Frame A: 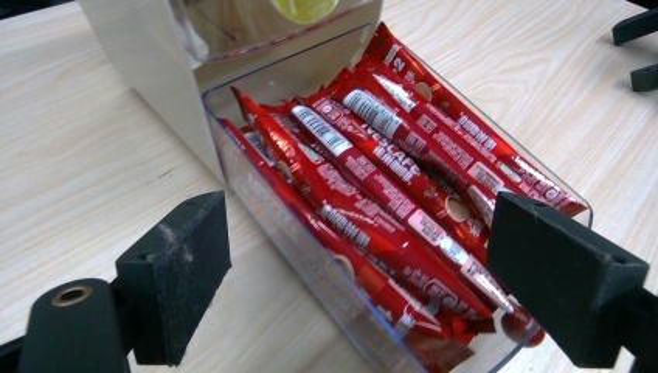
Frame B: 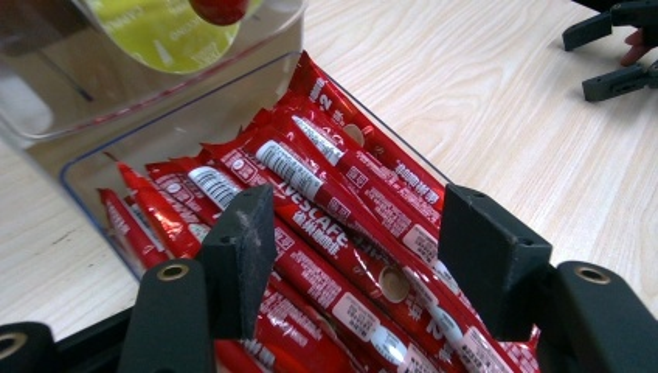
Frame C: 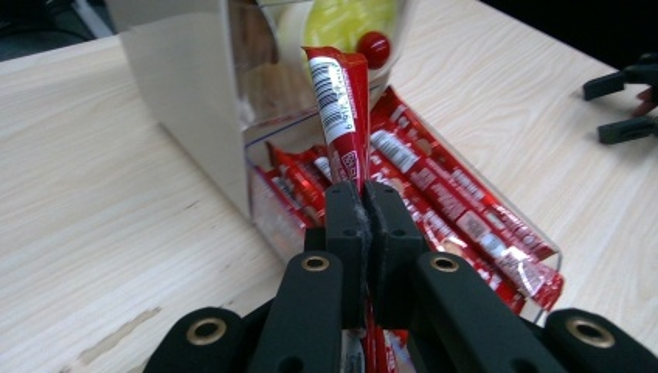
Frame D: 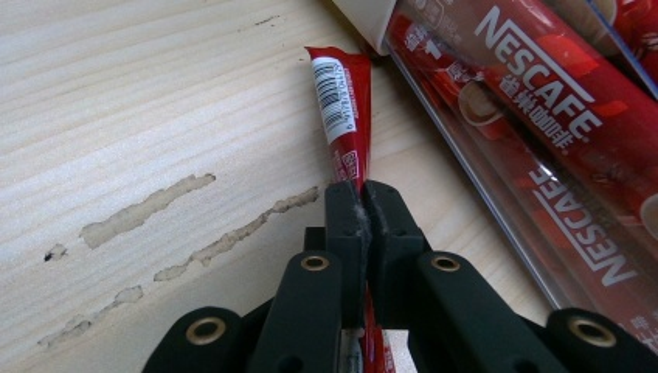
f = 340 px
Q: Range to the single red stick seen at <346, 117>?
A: Its depth is about 102 mm.
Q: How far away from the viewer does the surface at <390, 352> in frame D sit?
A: 88 mm.
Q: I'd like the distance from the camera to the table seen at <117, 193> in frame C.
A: The depth is 253 mm.
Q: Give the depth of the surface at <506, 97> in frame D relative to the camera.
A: It's roughly 92 mm from the lens.
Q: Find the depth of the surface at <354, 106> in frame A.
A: Looks like 177 mm.
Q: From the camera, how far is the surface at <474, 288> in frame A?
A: The depth is 141 mm.
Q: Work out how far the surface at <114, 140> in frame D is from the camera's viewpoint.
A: Estimated at 120 mm.
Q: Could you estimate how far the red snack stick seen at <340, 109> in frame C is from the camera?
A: Roughly 107 mm from the viewpoint.
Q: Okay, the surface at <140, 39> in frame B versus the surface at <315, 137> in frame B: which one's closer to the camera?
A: The surface at <140, 39> in frame B, I think.
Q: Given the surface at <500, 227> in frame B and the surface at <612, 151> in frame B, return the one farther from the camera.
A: My answer is the surface at <612, 151> in frame B.
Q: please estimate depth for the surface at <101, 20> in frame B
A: It's 94 mm away.
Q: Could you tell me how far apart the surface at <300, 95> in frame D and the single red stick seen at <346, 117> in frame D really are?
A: approx 44 mm
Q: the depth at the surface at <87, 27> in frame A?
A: It's about 317 mm away.
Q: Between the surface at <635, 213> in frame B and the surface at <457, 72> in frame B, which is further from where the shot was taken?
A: The surface at <457, 72> in frame B, I'd say.
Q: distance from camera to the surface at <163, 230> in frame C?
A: 239 mm, roughly.
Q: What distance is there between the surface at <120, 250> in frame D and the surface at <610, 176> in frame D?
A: Just about 137 mm.
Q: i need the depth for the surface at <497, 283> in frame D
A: 121 mm.
